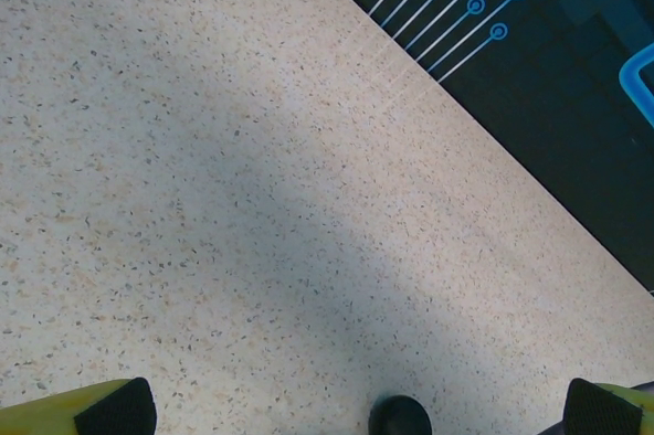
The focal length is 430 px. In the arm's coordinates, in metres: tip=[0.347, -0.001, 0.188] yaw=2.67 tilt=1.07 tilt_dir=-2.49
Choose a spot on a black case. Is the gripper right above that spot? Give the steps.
Black case: at (400, 431)
Spot straight below the gripper: (150, 425)
Error right in the picture ≈ 0.156 m
Error up in the picture ≈ 0.000 m
Picture right, in the arm's axes = (cos(yaw), sin(yaw)) = (cos(2.67), sin(2.67)) = (-0.891, 0.454)
Picture up, in the arm's axes = (-sin(yaw), cos(yaw)) = (-0.454, -0.891)
Move = error right × picture right + error up × picture up = 0.156 × (-0.891, 0.454) + 0.000 × (-0.454, -0.891) = (-0.139, 0.071) m
Goal = tip + move = (0.347, -0.001) + (-0.139, 0.071) = (0.208, 0.070) m
Distance to move = √((-0.139)² + 0.071²) = 0.156 m
Lined up (within 0.02 m)? 0.156 ≥ 0.02, so no
